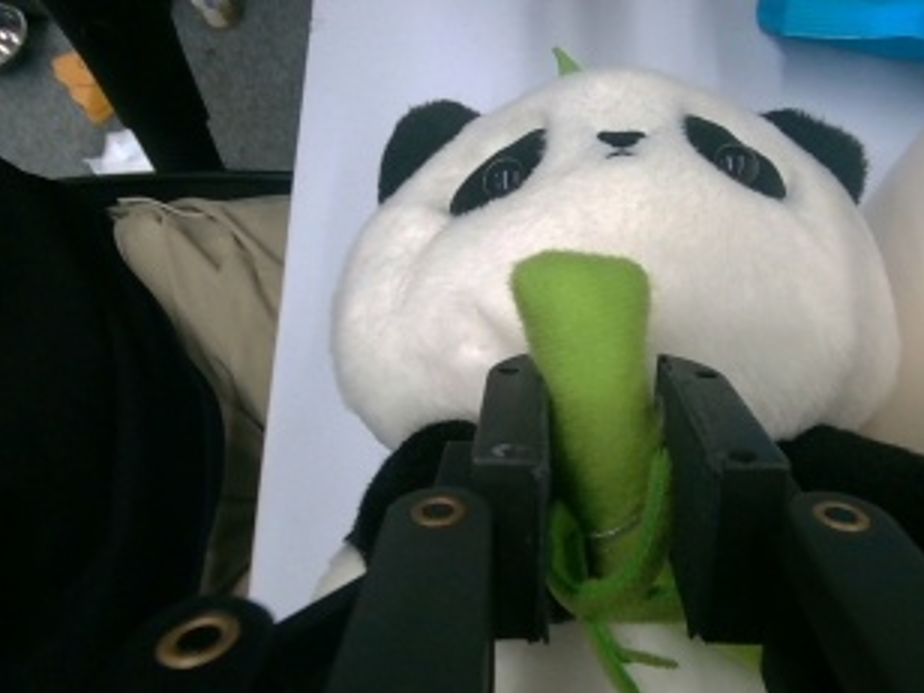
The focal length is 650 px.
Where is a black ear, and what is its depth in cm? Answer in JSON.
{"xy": [826, 142], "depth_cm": 17.9}
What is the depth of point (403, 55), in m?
0.27
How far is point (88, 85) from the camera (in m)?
1.06
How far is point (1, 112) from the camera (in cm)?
108.9
